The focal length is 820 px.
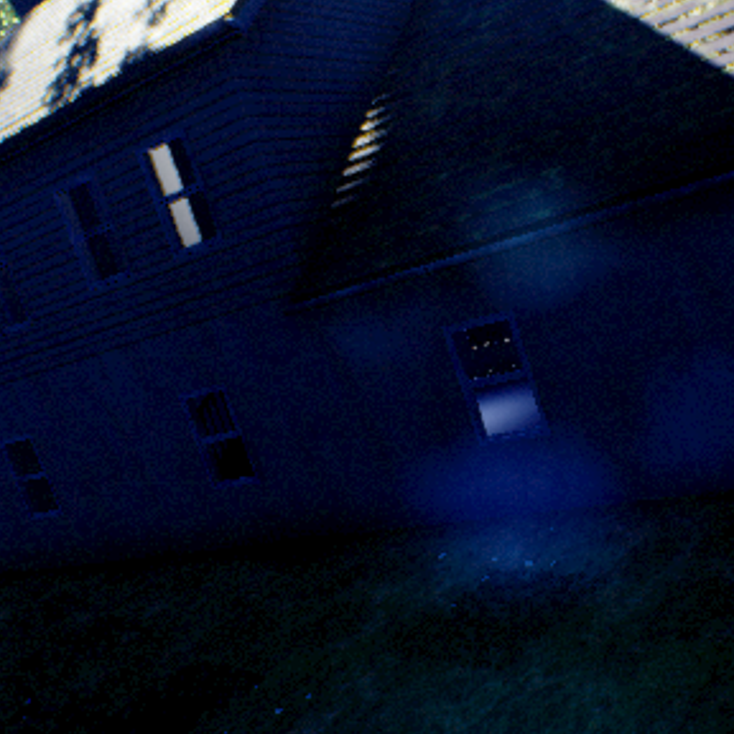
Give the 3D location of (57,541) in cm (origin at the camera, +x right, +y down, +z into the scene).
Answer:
(-546, 318, 1644)

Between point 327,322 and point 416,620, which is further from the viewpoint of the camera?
point 327,322

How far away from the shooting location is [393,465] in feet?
36.9

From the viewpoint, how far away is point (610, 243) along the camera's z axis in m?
8.56

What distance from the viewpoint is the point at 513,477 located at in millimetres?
10152

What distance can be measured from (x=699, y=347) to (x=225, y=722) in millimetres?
5890

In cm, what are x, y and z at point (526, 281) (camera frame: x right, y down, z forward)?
(188, -100, 930)

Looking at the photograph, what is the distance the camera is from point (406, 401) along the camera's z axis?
1081 centimetres

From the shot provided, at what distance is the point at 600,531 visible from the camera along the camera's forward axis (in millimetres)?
8759

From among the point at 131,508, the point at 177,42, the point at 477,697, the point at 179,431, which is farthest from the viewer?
the point at 131,508

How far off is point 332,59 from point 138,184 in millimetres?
3380

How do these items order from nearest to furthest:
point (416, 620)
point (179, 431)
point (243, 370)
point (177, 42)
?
1. point (416, 620)
2. point (177, 42)
3. point (243, 370)
4. point (179, 431)

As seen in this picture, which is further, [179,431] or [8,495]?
[8,495]

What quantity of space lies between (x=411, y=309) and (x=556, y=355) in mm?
2020

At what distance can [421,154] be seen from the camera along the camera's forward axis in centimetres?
1123

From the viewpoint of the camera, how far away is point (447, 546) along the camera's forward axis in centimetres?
1009

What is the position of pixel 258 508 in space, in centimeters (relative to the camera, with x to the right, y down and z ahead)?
(-153, 214, 1305)

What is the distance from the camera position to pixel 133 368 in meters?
13.8

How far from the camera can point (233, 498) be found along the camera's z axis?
13317mm

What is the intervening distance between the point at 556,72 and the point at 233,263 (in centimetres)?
514

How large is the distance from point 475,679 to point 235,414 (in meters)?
6.85

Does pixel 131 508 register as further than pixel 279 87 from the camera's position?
Yes

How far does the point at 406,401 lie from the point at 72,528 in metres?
8.09
